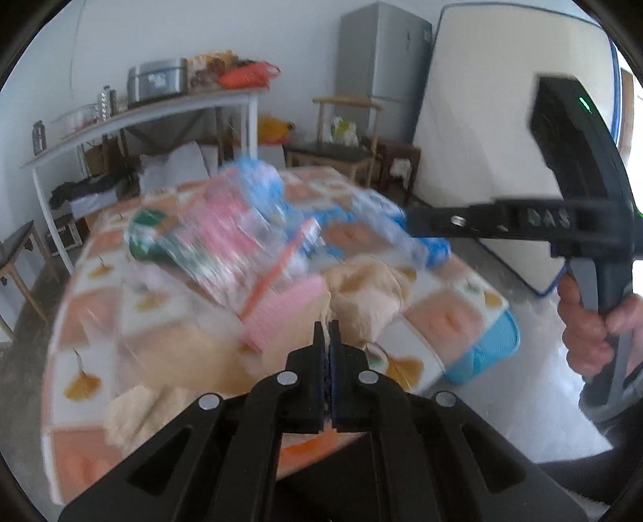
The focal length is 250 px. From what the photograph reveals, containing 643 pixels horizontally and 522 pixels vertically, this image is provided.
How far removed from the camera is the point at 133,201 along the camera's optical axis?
0.466 metres

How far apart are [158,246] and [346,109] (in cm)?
206.7

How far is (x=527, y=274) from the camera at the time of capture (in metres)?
1.043

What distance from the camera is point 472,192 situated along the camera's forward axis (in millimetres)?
1292

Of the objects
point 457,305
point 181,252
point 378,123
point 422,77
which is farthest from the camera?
point 422,77

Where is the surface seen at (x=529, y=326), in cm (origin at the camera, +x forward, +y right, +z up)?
(83.1, 96.3, -25.8)

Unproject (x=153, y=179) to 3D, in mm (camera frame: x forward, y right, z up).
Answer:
(1016, -893, 483)

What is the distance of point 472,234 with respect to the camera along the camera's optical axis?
0.109 meters

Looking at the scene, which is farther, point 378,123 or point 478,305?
point 378,123

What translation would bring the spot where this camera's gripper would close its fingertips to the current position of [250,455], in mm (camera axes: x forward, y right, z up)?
(-83, -18, -12)

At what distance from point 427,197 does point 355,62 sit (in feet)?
4.102

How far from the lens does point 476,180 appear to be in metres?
1.247

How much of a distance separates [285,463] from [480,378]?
0.786 m

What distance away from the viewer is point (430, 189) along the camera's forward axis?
1606 millimetres

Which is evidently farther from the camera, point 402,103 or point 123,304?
point 402,103

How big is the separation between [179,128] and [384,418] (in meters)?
2.164

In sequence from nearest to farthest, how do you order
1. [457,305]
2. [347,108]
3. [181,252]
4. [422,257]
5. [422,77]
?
1. [181,252]
2. [457,305]
3. [422,257]
4. [422,77]
5. [347,108]

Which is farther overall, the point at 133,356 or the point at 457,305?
the point at 457,305

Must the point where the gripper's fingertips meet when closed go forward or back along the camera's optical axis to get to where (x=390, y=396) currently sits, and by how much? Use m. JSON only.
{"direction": "back", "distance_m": 0.061}

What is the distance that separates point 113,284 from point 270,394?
0.319 m

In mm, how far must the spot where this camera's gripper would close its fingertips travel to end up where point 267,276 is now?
117

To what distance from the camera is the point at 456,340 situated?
0.743 ft

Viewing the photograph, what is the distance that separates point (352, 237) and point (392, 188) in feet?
5.458

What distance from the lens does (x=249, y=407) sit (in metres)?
0.066

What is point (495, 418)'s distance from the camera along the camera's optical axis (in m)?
0.528

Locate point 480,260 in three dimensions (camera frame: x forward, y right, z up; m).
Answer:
(1.206, 0.906, 0.059)

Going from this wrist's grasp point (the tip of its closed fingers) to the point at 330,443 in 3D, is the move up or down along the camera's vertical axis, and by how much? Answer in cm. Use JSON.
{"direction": "down", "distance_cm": 10.1}
